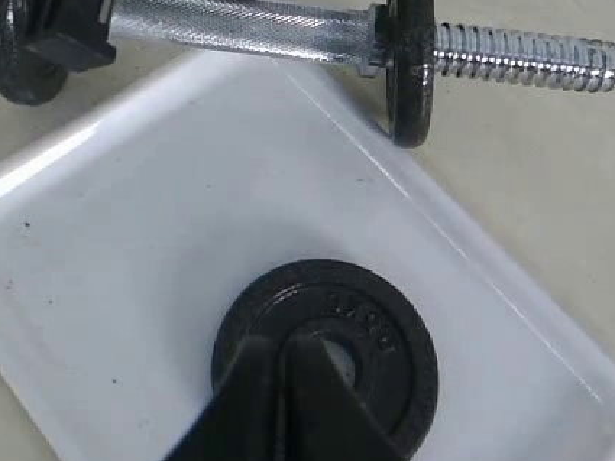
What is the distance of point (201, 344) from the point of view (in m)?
0.295

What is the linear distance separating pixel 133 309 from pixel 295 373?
0.683ft

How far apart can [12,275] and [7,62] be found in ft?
0.285

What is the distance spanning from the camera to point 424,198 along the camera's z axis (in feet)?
1.093

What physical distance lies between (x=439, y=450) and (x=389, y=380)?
0.109 feet

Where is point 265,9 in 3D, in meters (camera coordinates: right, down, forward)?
(-0.018, -0.093, 0.295)

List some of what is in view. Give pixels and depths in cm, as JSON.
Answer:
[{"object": "white tray", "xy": [123, 256], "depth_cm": 30.5}, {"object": "black plate", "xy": [398, 363], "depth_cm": 29.4}, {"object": "chrome dumbbell bar", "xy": [239, 20], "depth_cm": 29.3}]

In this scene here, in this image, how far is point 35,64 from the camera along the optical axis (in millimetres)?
288

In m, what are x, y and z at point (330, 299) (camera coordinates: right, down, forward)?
(0.010, 0.029, 0.300)

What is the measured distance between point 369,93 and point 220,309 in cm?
13.2

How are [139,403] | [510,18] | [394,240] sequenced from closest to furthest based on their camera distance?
[139,403] < [394,240] < [510,18]

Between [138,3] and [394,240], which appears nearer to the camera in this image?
[138,3]

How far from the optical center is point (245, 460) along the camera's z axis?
0.263ft

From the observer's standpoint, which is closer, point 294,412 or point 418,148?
point 294,412

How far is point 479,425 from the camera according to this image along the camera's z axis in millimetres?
297

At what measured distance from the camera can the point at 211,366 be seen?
0.288 meters

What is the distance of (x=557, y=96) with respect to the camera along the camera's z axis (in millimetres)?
370

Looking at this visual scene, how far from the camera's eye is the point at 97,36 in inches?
8.47
